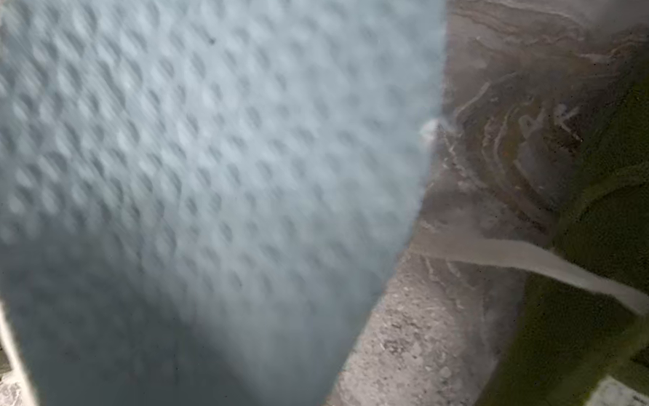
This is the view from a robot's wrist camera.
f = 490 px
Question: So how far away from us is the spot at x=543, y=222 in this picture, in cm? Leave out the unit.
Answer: 22.0

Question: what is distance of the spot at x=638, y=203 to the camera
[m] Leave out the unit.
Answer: 0.163

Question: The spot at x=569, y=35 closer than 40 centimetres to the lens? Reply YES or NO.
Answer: YES

